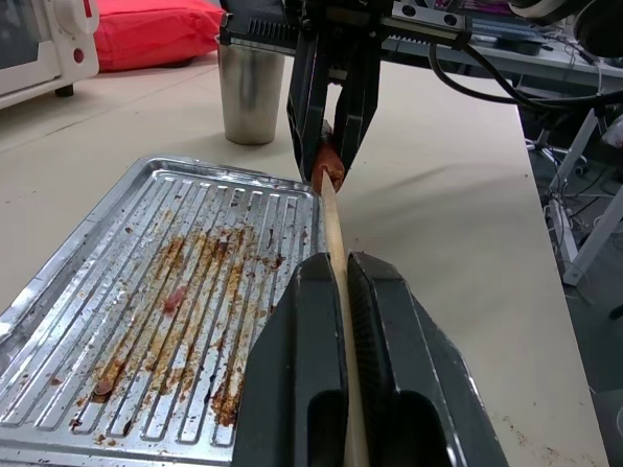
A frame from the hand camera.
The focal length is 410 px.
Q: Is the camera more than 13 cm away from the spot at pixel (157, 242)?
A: Yes.
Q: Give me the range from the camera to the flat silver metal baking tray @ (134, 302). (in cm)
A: About 19.5 cm.
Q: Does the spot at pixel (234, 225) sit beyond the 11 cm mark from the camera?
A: Yes.
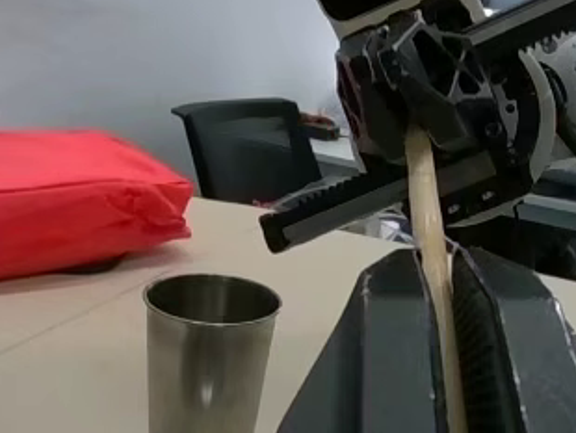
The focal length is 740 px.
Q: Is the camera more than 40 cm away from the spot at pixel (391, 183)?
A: No.
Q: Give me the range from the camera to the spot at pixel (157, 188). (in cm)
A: About 63.0 cm.
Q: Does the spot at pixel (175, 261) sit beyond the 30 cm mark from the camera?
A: Yes.
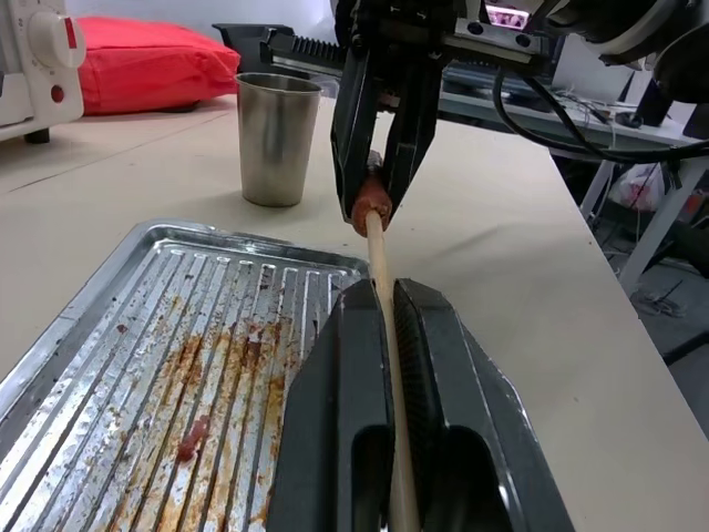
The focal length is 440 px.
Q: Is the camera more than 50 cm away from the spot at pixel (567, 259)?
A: No.
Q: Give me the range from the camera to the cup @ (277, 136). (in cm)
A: About 29.7 cm.
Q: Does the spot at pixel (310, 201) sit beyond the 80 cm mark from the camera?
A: No.
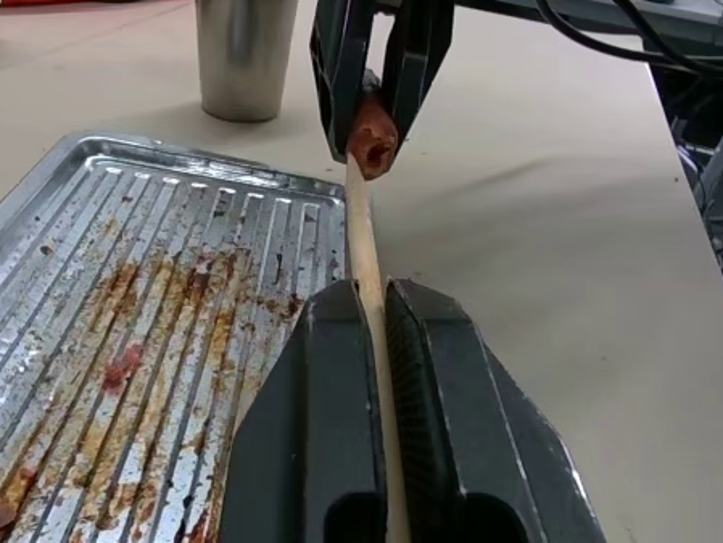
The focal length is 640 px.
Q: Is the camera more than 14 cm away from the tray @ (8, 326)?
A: Yes.
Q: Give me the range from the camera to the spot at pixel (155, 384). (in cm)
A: About 17.8 cm.
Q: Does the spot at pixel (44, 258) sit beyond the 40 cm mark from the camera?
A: No.
